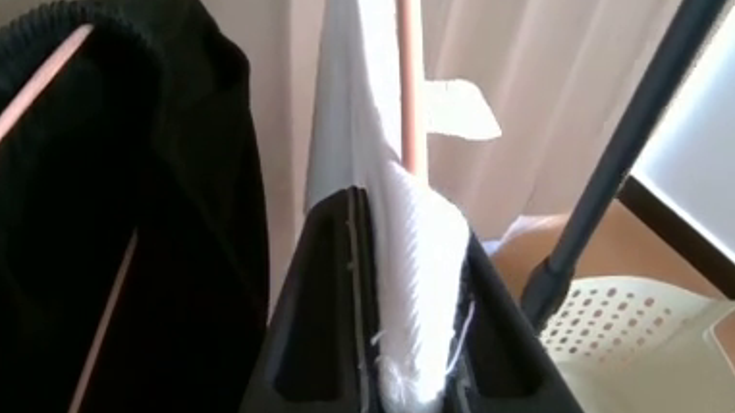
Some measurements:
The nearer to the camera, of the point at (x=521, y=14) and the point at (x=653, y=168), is the point at (x=521, y=14).
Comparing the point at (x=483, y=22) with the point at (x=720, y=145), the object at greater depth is the point at (x=720, y=145).
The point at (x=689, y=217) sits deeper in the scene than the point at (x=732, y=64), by 20.0 cm.
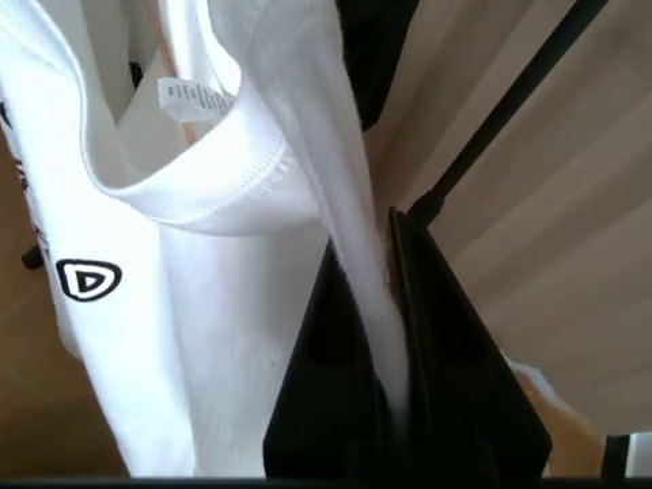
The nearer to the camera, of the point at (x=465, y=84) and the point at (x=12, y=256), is the point at (x=465, y=84).
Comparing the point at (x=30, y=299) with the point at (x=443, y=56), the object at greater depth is the point at (x=30, y=299).
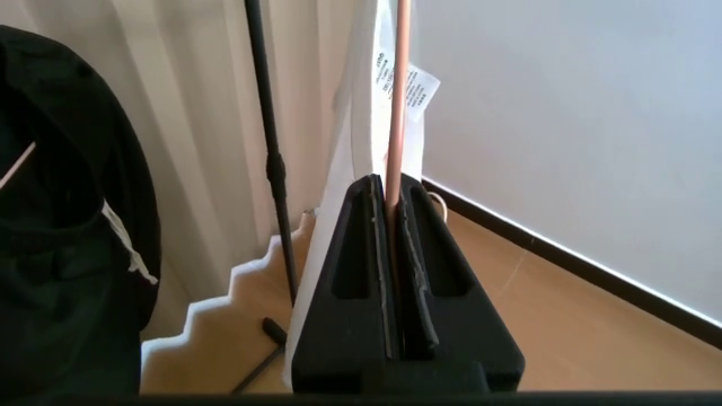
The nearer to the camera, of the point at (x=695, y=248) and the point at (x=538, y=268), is the point at (x=695, y=248).
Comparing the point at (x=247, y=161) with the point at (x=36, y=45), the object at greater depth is the point at (x=247, y=161).
